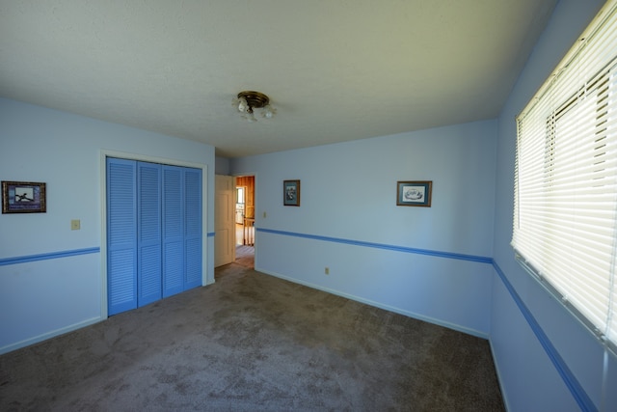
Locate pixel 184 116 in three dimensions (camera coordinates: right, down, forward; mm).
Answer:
(-1351, -978, 2416)

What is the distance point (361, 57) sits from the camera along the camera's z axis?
1.38 meters

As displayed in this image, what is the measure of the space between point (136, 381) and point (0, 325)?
152cm

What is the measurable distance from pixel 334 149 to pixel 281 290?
245cm

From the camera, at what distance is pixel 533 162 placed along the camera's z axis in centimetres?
127

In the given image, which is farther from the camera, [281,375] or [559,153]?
[281,375]

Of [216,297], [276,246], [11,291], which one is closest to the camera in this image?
[11,291]

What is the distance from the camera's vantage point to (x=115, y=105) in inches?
85.4

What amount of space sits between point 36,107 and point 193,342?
112 inches

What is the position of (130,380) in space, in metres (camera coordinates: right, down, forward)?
(-1.46, 1.43, 1.82)

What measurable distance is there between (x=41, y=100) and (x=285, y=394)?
3.42 m

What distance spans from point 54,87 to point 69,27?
1055 millimetres

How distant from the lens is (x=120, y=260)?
2.83m

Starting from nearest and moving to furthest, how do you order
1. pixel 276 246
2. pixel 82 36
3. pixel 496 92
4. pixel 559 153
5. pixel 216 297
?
1. pixel 559 153
2. pixel 82 36
3. pixel 496 92
4. pixel 216 297
5. pixel 276 246

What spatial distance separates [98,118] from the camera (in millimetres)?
2541

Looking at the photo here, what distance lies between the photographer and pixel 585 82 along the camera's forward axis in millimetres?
778

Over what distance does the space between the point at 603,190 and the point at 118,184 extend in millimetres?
3903

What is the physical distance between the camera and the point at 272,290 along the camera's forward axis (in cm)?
363

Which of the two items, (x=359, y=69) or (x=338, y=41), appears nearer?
(x=338, y=41)

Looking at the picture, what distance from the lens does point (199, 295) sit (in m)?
3.37

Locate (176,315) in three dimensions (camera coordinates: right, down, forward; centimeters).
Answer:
(-166, 139, 280)

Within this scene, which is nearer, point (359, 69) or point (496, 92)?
point (359, 69)

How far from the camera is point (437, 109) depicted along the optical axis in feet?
7.04
